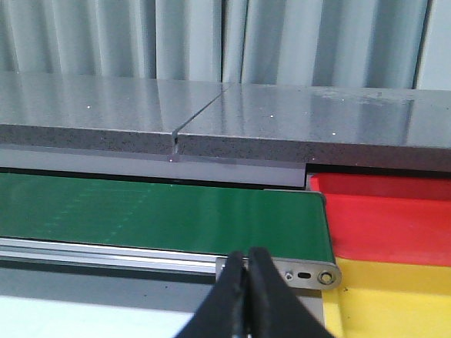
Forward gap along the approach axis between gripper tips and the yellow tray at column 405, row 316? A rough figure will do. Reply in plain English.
Counting only the direction the gripper points, the yellow tray at column 405, row 316 is ahead of the jaw tips by 21 centimetres.
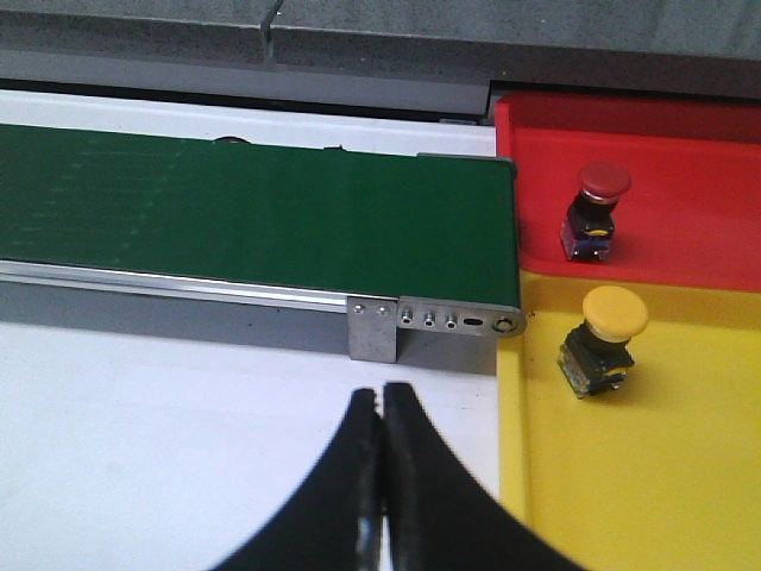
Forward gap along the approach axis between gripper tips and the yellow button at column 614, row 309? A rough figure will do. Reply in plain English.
Counting only the direction the gripper points, the yellow button at column 614, row 309 is ahead of the jaw tips by 22 centimetres.
